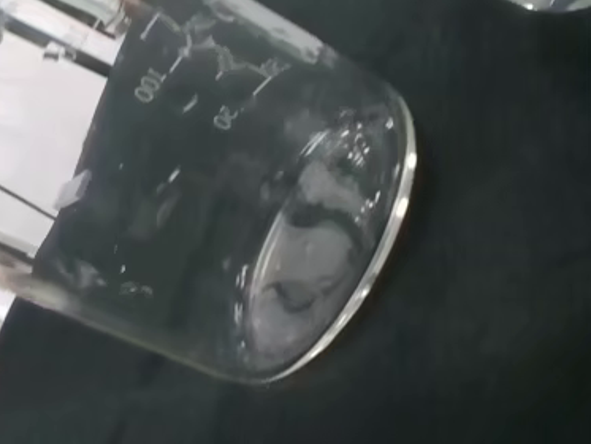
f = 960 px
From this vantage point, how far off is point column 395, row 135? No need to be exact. 7in.
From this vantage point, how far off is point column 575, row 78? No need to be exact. 5in.
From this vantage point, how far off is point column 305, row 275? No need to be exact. 7in.
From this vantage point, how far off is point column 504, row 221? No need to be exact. 5in.
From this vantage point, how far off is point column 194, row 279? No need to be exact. 6in.
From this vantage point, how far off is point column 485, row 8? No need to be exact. 7in.
